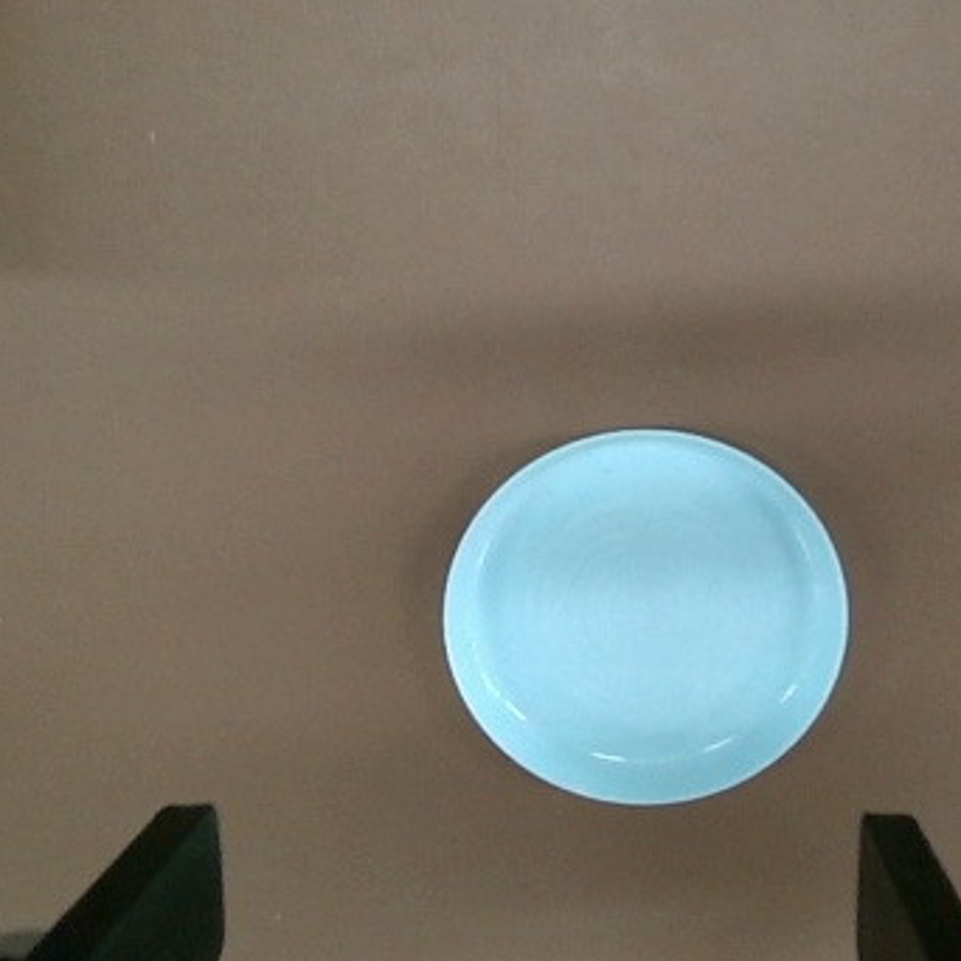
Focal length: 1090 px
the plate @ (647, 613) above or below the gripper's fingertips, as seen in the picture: Above
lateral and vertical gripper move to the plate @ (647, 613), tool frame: Right by 2.6 centimetres / down by 6.0 centimetres
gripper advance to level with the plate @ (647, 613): 34.4 centimetres
